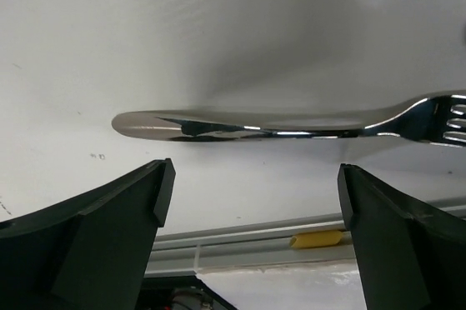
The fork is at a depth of 5 inches.
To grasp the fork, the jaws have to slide right.
